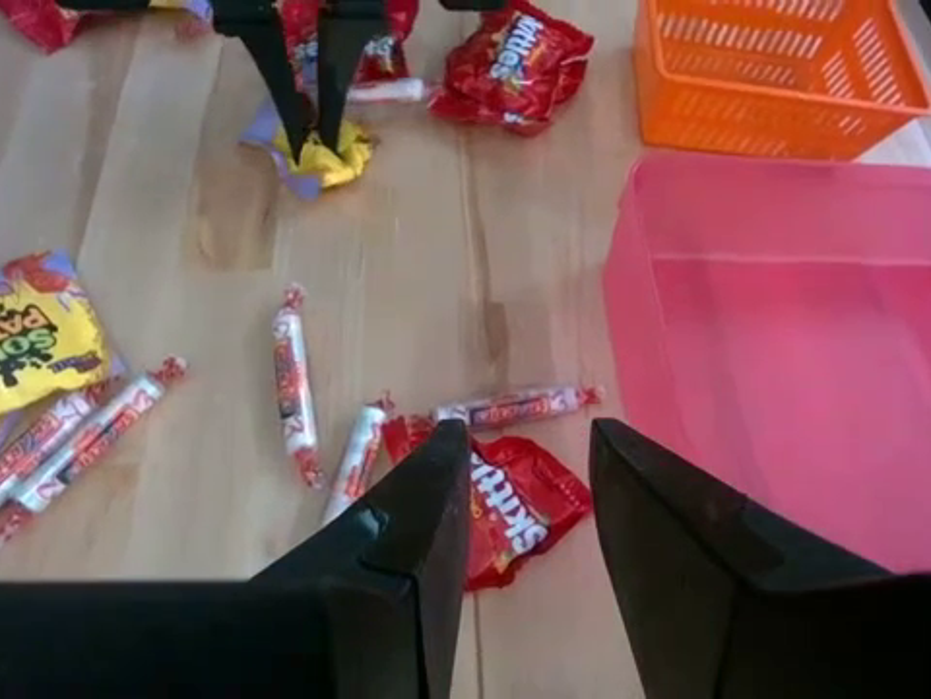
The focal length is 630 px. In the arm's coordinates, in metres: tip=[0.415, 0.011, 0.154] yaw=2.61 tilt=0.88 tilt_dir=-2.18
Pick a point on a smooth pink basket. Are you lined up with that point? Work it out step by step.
Smooth pink basket: pixel (877, 369)
Spot straight below the gripper: (475, 592)
Gap right in the image ~ 0.204 m
Gap up in the image ~ 0.109 m
Image right, in the arm's axes = (cos(yaw), sin(yaw)) = (cos(2.61), sin(2.61)) = (-0.862, 0.507)
Image up, in the arm's axes = (-sin(yaw), cos(yaw)) = (-0.507, -0.862)
Move = gap right * image right + gap up * image up = 0.204 * (-0.862, 0.507) + 0.109 * (-0.507, -0.862) = (-0.231, 0.009) m
Goal = tip + move = (0.415, 0.011) + (-0.231, 0.009) = (0.184, 0.020) m
Distance to move = sqrt((-0.231)**2 + 0.009**2) = 0.231 m
Lined up (within 0.02 m)? 0.231 >= 0.02, so no
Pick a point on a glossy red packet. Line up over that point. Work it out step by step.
Glossy red packet: pixel (518, 494)
Spot straight below the gripper: (475, 592)
Gap right in the image ~ 0.015 m
Gap up in the image ~ 0.034 m
Image right, in the arm's axes = (cos(yaw), sin(yaw)) = (cos(2.61), sin(2.61)) = (-0.862, 0.507)
Image up, in the arm's axes = (-sin(yaw), cos(yaw)) = (-0.507, -0.862)
Move = gap right * image right + gap up * image up = 0.015 * (-0.862, 0.507) + 0.034 * (-0.507, -0.862) = (-0.030, -0.022) m
Goal = tip + move = (0.415, 0.011) + (-0.030, -0.022) = (0.385, -0.011) m
Distance to move = sqrt((-0.030)**2 + (-0.022)**2) = 0.037 m
Lined up already (within 0.02 m)? 0.037 >= 0.02, so no
